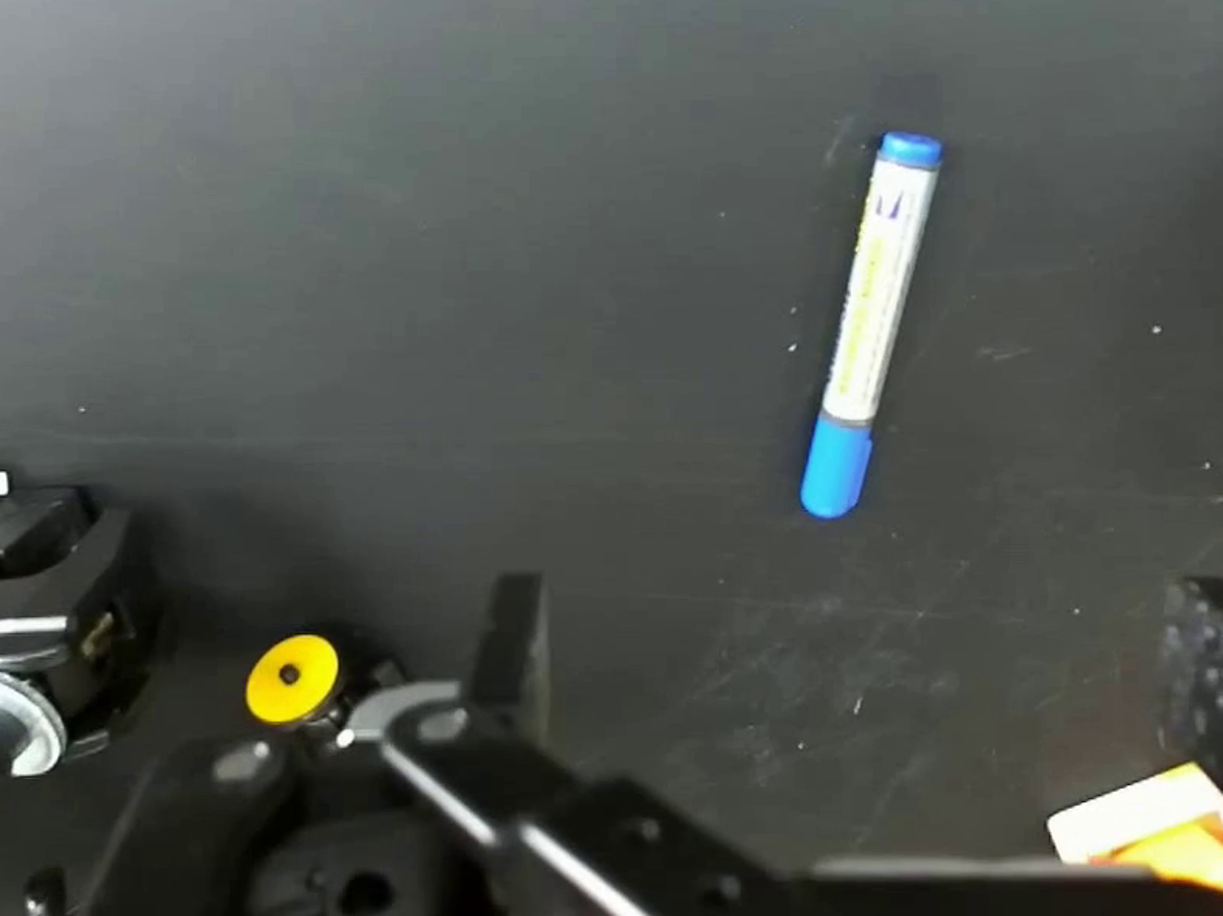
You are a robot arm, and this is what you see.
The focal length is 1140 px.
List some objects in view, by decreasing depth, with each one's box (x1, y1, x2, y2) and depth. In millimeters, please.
1. yellow round cap: [246, 635, 339, 725]; 395 mm
2. blue plastic object: [800, 414, 873, 518]; 384 mm
3. blue whiteboard marker: [800, 132, 943, 518]; 336 mm

